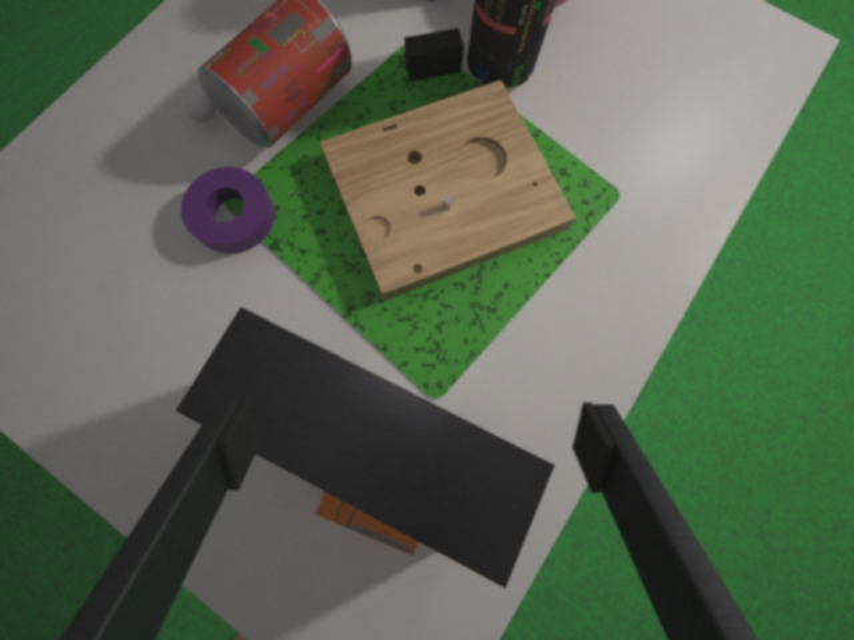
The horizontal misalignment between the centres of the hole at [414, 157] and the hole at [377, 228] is 3 inches.
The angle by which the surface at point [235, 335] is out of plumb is 90°.
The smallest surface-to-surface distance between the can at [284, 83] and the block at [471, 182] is 1 inch.
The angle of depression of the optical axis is 76°.
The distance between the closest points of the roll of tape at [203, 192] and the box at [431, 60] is 7 inches.
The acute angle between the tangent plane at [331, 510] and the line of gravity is 90°.
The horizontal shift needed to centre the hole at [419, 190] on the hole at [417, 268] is 3 inches.
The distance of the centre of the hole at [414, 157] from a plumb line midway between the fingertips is 9 inches.
